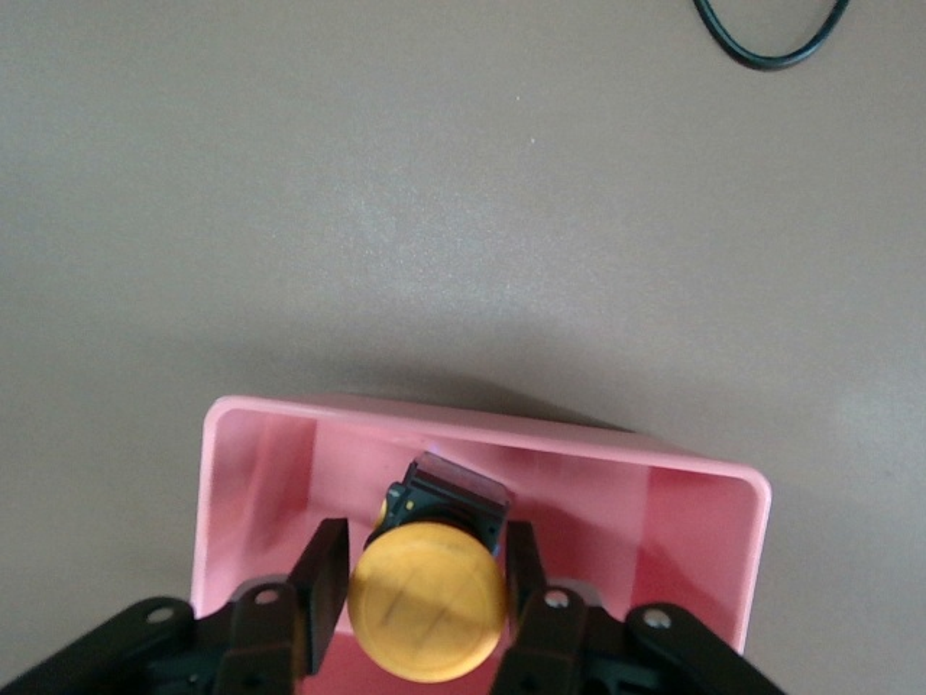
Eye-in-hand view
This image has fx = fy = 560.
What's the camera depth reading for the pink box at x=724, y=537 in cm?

15.5 centimetres

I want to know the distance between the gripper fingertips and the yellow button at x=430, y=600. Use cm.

3.4 centimetres

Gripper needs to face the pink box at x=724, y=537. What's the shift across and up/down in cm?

right 8.3 centimetres, up 0.8 centimetres

